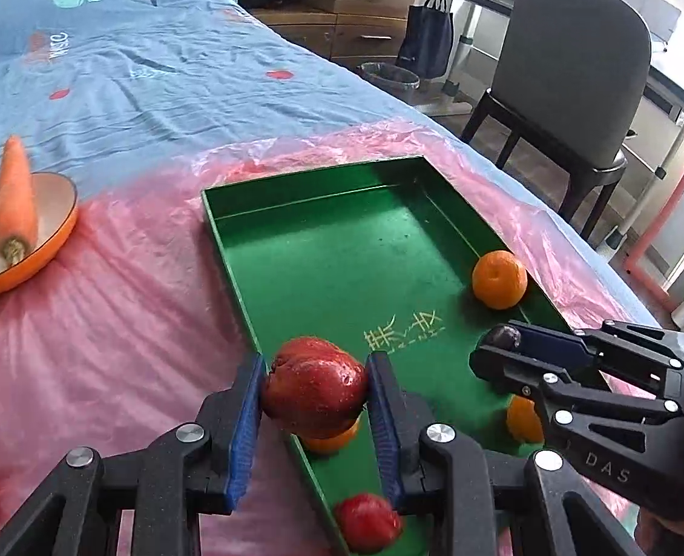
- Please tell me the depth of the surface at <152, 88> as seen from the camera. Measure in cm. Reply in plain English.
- Depth: 44.6 centimetres.
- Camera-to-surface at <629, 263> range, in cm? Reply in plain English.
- 122.5 centimetres from the camera.
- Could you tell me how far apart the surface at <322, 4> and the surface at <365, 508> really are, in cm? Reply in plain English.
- Just about 169.4 centimetres.
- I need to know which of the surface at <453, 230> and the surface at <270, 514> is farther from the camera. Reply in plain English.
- The surface at <453, 230> is more distant.
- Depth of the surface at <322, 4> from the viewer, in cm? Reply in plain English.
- About 127.2 centimetres from the camera.
